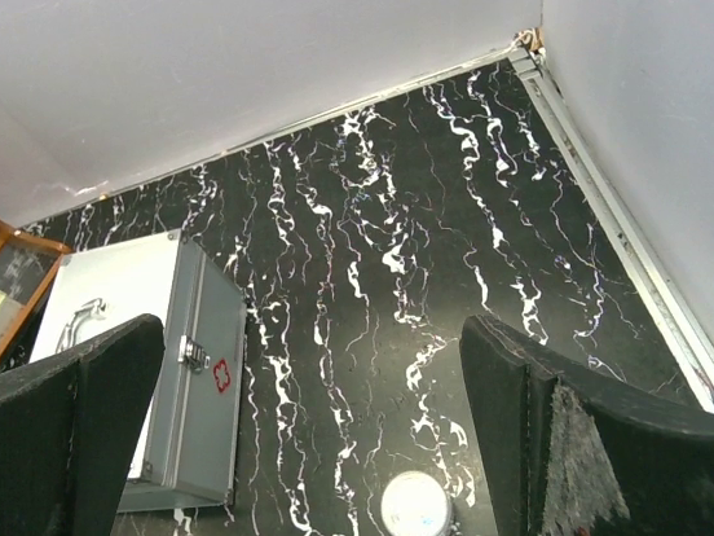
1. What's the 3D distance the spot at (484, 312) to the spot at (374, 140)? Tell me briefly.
That's roughly 31.5 centimeters.
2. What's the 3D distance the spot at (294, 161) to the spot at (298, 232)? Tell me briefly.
That's roughly 13.6 centimeters.
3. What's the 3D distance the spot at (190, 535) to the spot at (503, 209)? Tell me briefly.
That's roughly 50.6 centimeters.
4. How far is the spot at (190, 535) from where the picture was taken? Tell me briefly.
52.3 centimeters from the camera.
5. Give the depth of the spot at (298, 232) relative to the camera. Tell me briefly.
69.1 centimeters from the camera.
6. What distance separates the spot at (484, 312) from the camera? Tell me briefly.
Around 56.2 centimeters.
